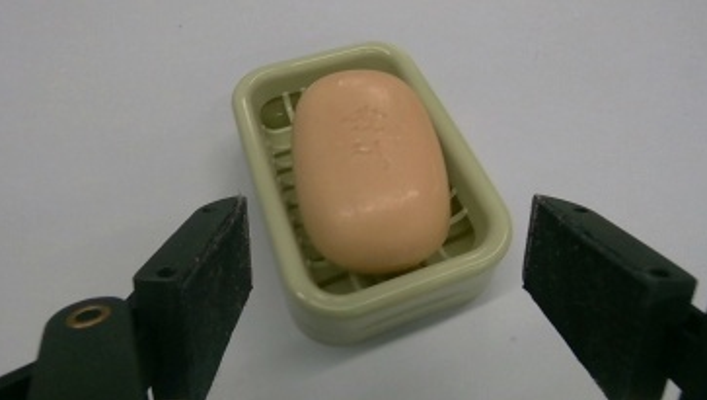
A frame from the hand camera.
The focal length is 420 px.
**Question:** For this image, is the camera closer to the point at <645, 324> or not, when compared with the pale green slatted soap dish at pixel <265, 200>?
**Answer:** Yes

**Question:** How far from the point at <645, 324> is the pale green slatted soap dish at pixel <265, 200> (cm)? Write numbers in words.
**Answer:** Twelve centimetres

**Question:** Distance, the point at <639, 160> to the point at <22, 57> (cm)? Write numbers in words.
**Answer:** Thirty-four centimetres

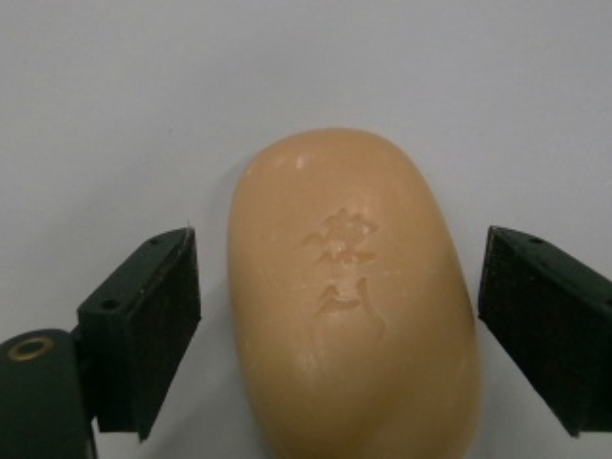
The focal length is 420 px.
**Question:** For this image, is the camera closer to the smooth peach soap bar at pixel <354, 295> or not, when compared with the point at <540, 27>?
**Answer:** Yes

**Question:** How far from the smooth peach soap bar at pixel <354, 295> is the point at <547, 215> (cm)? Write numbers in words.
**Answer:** Seven centimetres

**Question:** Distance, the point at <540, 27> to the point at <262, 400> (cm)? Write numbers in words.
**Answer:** Sixteen centimetres

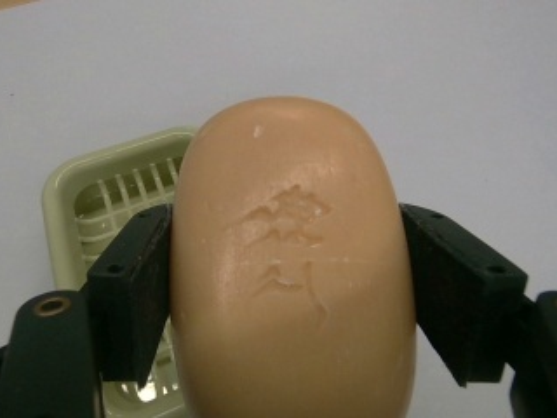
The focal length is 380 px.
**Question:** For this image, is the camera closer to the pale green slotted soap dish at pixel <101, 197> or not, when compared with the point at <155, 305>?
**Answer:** No

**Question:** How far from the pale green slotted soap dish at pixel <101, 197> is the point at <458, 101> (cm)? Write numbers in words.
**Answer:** Twenty-two centimetres

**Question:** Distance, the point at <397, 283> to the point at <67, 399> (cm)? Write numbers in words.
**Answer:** Six centimetres

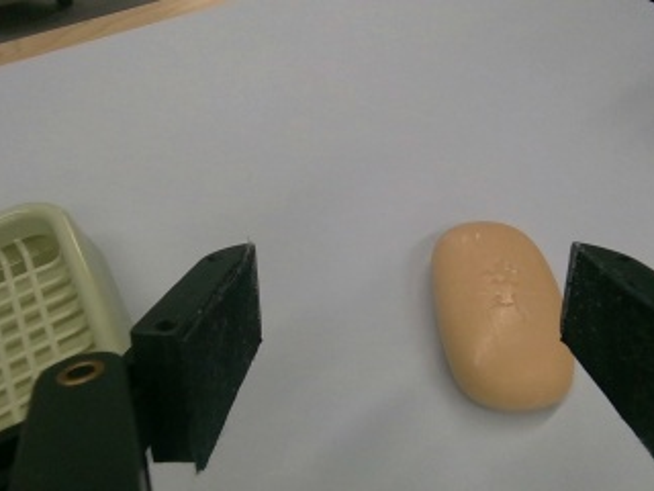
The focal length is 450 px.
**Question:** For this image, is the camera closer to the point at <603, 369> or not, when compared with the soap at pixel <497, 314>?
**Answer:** Yes

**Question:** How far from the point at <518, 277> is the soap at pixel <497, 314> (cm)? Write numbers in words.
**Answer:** Two centimetres

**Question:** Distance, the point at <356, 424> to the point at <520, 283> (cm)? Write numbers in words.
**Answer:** Nine centimetres

